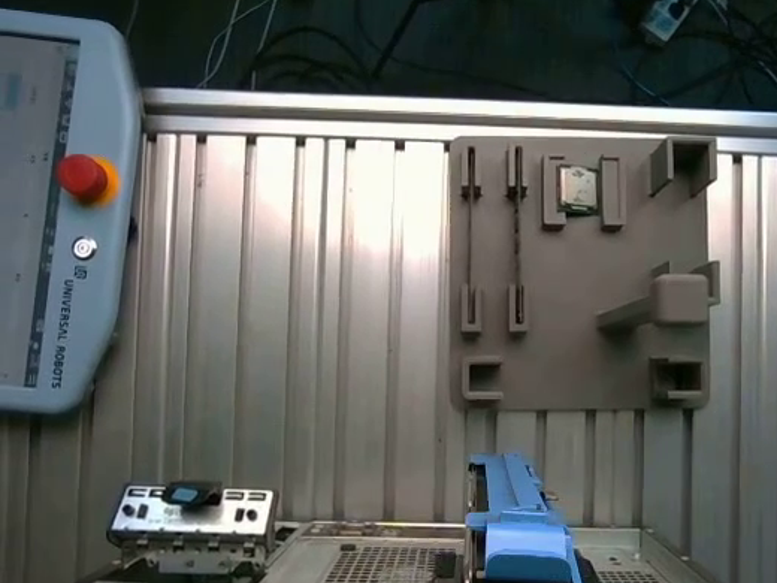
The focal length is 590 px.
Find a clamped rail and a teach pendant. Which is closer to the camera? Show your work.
Clamped rail: pixel (517, 577), depth ≈ 11.4 cm
Teach pendant: pixel (42, 213), depth ≈ 43.4 cm
Compare the depths: 11.4 < 43.4
Closer to the camera: clamped rail
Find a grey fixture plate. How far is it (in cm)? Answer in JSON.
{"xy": [582, 269], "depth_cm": 46.9}
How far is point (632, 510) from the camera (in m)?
0.473
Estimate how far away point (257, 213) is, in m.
0.470
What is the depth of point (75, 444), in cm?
45.8
